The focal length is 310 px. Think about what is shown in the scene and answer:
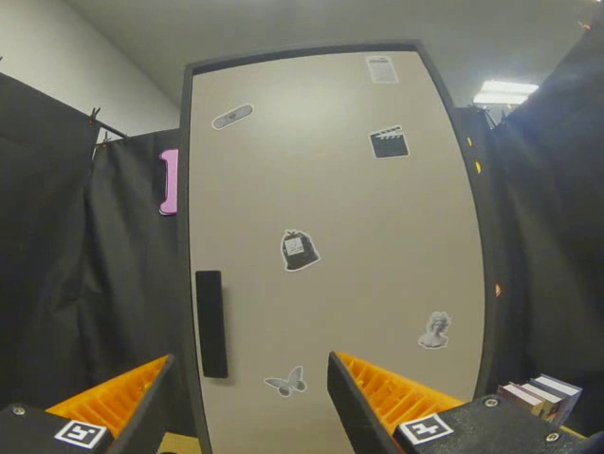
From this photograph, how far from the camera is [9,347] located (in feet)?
2.118

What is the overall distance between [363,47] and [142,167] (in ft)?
4.083

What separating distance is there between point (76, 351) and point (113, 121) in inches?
71.30

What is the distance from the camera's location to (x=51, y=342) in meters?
0.827

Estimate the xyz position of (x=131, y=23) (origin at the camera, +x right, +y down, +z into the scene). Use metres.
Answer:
(-1.197, -1.775, 1.570)

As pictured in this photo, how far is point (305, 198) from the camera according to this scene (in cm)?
34.2

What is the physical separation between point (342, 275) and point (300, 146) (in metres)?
0.175

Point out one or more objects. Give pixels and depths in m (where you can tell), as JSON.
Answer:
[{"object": "small bust", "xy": [435, 330], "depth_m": 0.309}, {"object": "clapperboard", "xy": [389, 141], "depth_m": 0.348}, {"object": "butterfly", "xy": [286, 383]}, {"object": "dark vertical handle", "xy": [210, 324], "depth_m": 0.317}, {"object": "cabinet", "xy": [336, 271], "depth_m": 0.327}]

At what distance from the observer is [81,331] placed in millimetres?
959

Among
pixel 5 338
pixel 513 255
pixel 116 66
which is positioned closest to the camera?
pixel 5 338

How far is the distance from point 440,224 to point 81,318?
1.300 meters

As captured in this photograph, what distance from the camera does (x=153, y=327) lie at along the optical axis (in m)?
1.010

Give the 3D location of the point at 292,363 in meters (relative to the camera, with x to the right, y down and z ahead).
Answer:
(-0.006, 0.172, 0.313)

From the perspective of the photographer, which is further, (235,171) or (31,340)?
(31,340)

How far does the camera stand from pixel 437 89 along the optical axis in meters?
0.360

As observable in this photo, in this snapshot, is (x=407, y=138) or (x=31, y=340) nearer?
(x=407, y=138)

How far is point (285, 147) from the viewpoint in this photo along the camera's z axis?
35.5cm

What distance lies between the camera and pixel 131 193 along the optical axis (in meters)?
1.228
